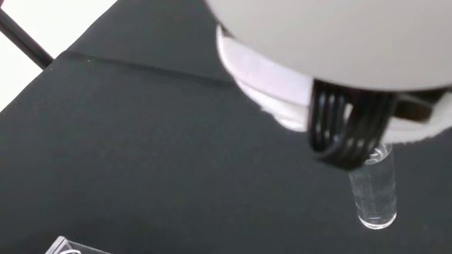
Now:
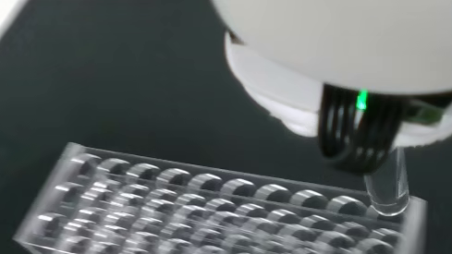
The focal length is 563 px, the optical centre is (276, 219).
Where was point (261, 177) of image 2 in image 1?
out of view
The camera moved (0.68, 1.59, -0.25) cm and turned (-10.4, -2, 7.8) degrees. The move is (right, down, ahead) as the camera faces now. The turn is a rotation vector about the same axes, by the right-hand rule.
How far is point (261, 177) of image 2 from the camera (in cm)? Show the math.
Same point in image 1: out of view, so can't triangulate
Depth by eye ~ 44.3 cm
